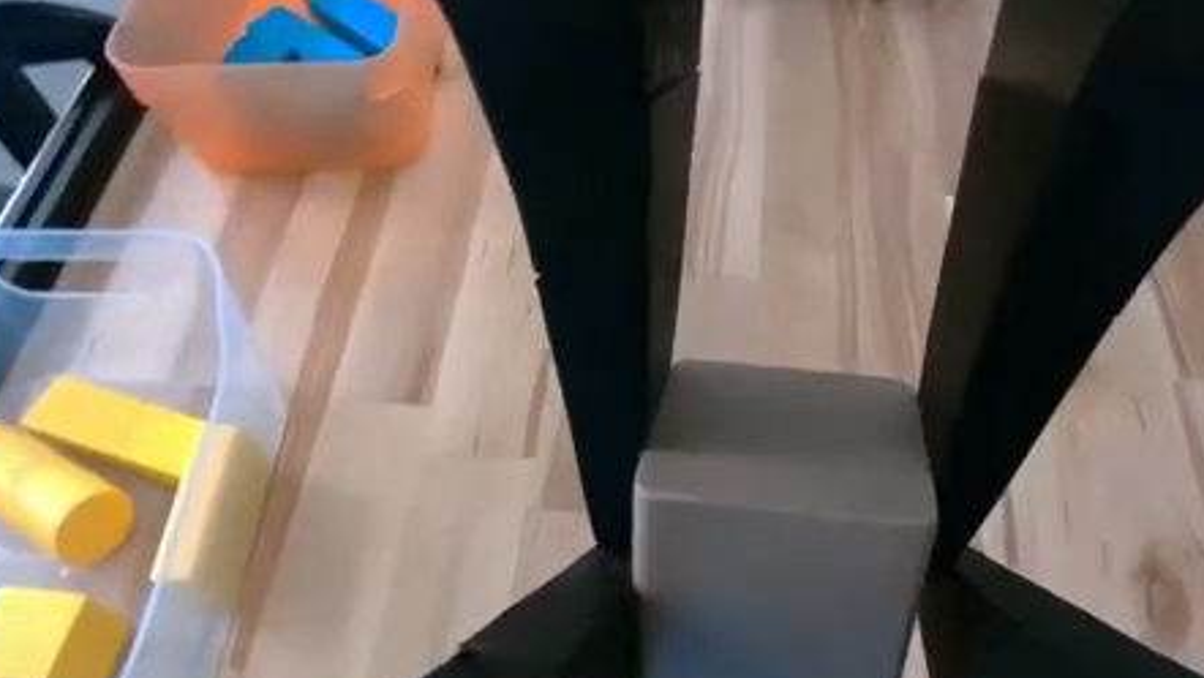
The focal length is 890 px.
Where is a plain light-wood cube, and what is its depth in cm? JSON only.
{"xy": [785, 548], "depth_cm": 9.1}
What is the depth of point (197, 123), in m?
0.400
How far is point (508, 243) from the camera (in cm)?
40.6
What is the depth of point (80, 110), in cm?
42.7
